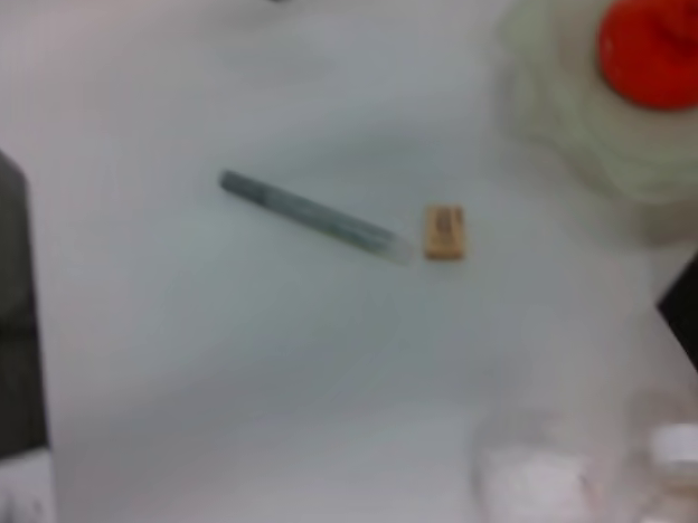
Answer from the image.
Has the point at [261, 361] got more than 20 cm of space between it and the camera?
Yes.
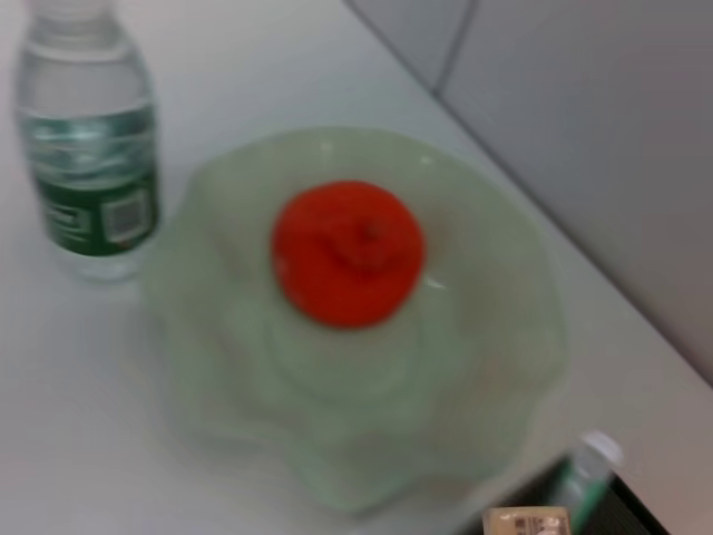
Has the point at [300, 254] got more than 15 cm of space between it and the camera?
Yes.
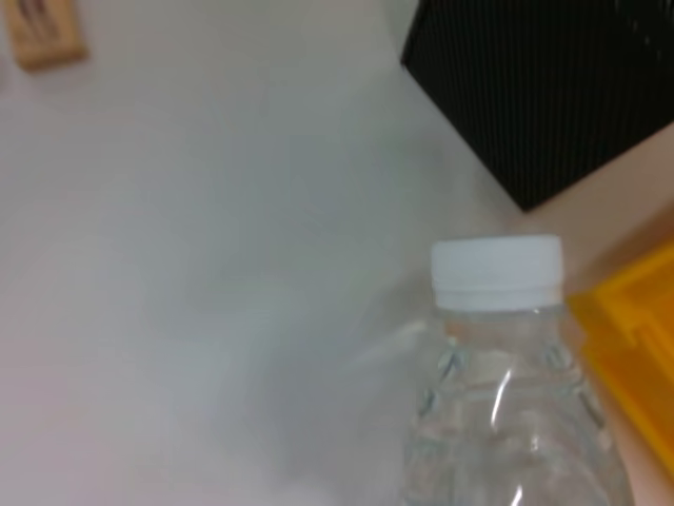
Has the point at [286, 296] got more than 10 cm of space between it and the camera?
Yes.
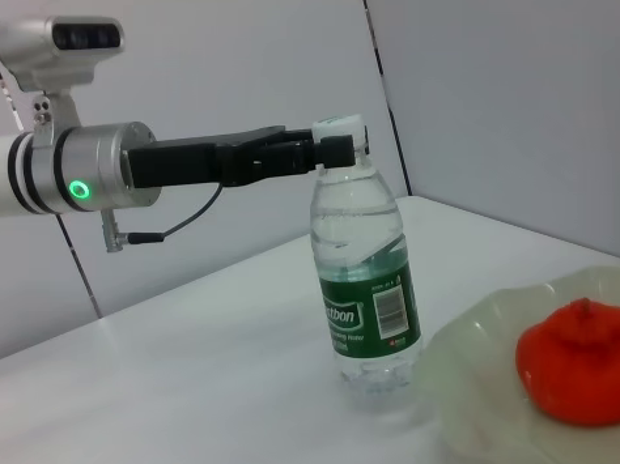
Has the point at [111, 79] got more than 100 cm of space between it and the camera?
No.
